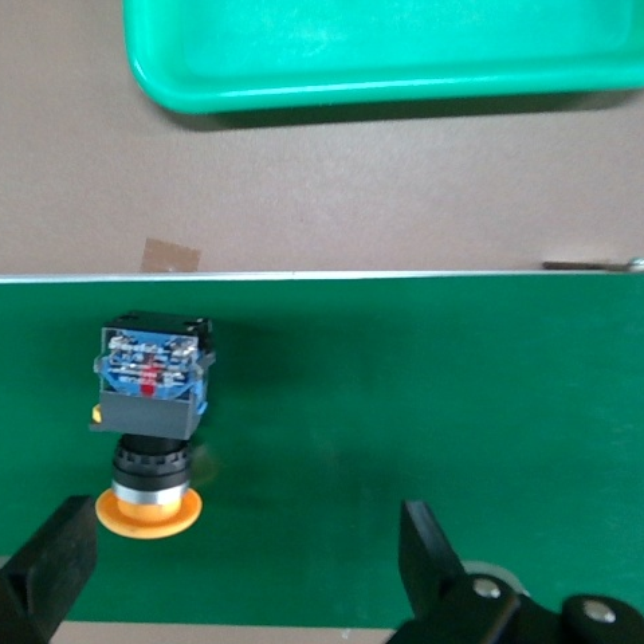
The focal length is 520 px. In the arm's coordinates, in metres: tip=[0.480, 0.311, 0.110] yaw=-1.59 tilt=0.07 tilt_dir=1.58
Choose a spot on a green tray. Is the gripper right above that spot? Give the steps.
Green tray: at (200, 54)
Where the gripper would land: (265, 461)
Gap right in the image ~ -0.034 m
Gap up in the image ~ 0.180 m
Image right, in the arm's axes = (cos(yaw), sin(yaw)) = (cos(-1.59), sin(-1.59)) = (-0.019, -1.000)
Image up, in the arm's axes = (-sin(yaw), cos(yaw)) = (1.000, -0.019)
Move = gap right * image right + gap up * image up = -0.034 * (-0.019, -1.000) + 0.180 * (1.000, -0.019) = (0.181, 0.031) m
New position = tip + move = (0.480, 0.311) + (0.181, 0.031) = (0.661, 0.342) m
Distance to move = sqrt(0.181**2 + 0.031**2) = 0.184 m
Lined up (within 0.02 m)? 0.184 >= 0.02, so no
